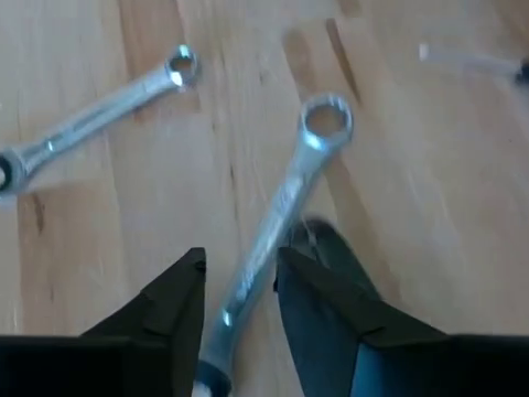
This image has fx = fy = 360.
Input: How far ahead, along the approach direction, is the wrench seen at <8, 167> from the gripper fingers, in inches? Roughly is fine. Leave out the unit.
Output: 2
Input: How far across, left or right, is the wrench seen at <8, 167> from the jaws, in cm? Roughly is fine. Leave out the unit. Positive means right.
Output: -10
